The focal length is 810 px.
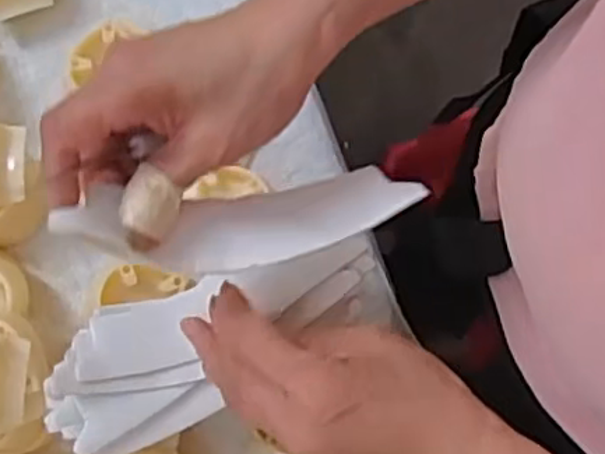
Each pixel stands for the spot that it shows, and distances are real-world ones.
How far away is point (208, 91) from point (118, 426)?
183 mm

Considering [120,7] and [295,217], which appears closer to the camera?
[295,217]

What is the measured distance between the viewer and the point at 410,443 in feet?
1.109

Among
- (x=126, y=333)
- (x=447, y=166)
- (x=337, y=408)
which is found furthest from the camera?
(x=447, y=166)

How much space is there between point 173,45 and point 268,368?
0.143m

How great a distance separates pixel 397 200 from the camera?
0.350 m

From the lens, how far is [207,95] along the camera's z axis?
11.50 inches

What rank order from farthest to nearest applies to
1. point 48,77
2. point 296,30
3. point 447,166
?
point 447,166
point 48,77
point 296,30

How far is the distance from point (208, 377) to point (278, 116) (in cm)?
15.3

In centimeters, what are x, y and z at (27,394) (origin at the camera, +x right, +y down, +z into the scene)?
(-14.4, 8.8, 41.9)

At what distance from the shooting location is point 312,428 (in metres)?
0.338

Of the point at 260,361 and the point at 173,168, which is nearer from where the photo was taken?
the point at 173,168

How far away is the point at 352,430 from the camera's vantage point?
0.335m

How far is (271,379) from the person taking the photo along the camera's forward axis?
34.7cm

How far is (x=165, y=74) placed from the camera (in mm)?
288

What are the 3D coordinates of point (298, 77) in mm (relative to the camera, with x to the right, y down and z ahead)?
(-2, -57, 304)

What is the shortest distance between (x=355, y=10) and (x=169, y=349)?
0.624 ft

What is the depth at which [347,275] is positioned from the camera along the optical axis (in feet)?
1.368

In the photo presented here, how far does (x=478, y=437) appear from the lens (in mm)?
338

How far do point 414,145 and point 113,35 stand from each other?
751 millimetres

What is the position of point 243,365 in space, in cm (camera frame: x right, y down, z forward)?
(-2.6, 6.1, 35.7)

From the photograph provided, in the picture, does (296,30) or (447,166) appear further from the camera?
(447,166)

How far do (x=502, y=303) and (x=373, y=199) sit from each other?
0.120 m
